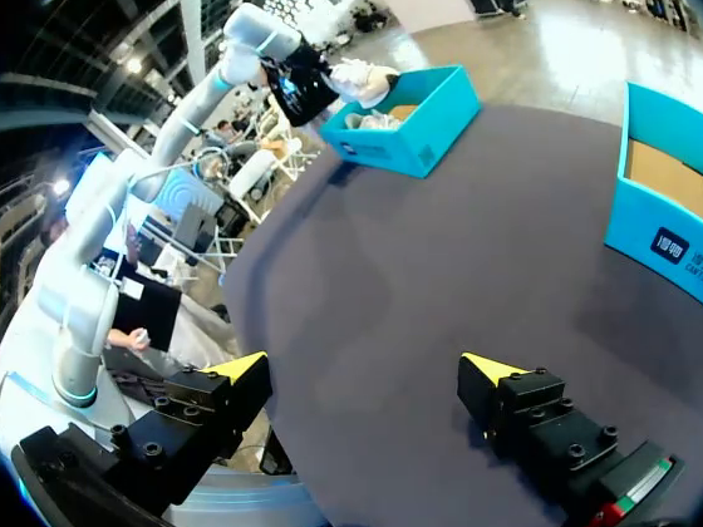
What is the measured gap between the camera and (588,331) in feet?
0.779

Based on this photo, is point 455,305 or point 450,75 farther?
point 450,75

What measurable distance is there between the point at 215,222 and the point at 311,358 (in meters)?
2.785

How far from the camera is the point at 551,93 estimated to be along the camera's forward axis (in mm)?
1348

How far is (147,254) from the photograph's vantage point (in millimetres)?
3951

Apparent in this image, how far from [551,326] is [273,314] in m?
0.616

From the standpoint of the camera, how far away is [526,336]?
29.6cm

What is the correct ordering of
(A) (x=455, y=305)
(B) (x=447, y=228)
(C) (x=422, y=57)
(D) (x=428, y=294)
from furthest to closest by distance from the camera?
(C) (x=422, y=57), (B) (x=447, y=228), (D) (x=428, y=294), (A) (x=455, y=305)

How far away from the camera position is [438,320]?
39.4 cm

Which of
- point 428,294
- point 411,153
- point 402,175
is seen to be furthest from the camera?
point 402,175

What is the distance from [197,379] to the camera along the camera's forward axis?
0.075 metres

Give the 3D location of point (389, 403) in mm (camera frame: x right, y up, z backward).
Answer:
(58, -220, -371)

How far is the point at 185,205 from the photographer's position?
279.1 centimetres

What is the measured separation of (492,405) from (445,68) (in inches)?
28.91

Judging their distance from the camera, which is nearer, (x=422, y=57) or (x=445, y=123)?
(x=445, y=123)

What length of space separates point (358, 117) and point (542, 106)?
1781 millimetres

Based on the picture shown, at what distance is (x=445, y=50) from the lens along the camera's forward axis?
107.97 inches

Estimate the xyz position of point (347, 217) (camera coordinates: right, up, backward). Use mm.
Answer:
(-12, 117, -671)

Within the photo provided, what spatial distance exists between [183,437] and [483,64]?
3.388 m

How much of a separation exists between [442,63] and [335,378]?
12.132 feet

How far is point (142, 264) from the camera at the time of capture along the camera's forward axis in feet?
12.014

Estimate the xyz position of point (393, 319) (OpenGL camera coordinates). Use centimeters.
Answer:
(7.2, -9.7, -44.6)
